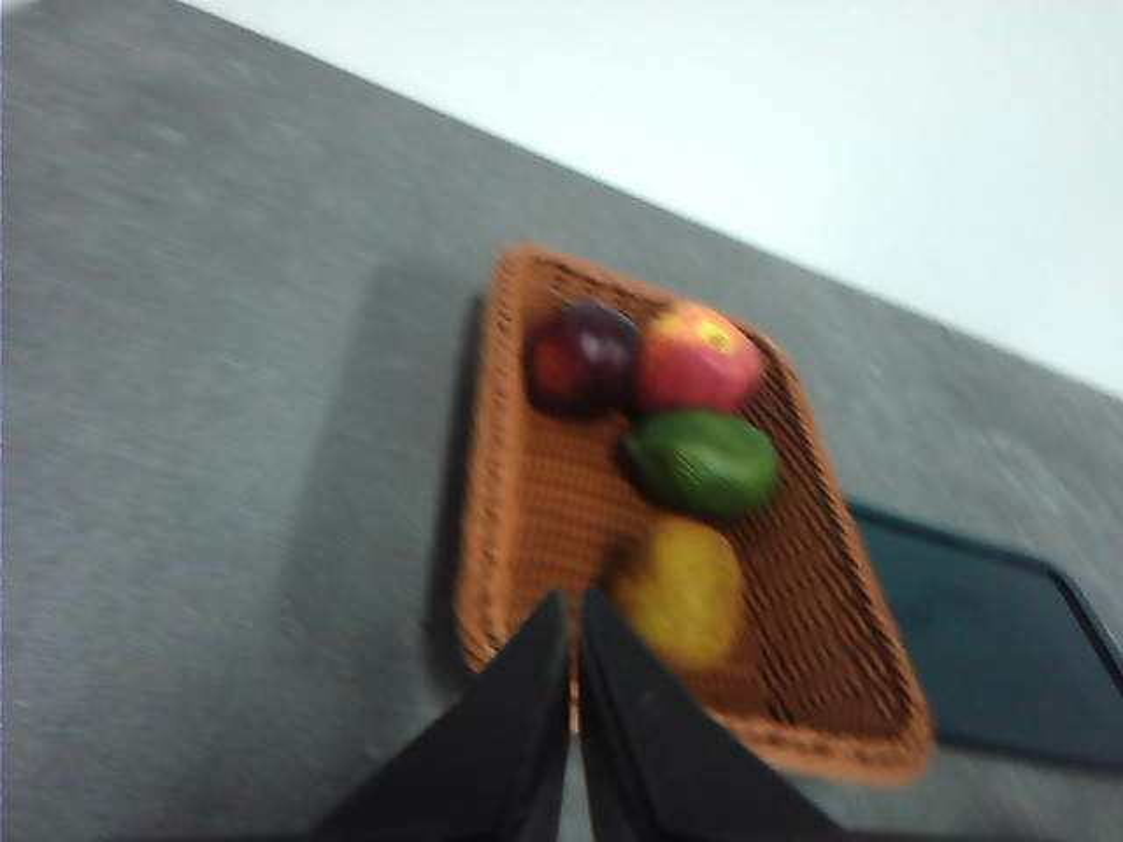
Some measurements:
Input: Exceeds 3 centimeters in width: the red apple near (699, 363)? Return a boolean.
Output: true
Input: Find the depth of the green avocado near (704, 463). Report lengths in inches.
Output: 15.4 inches
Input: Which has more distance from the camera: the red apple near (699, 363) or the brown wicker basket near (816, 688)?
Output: the red apple
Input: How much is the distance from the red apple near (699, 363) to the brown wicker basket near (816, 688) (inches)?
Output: 6.7 inches
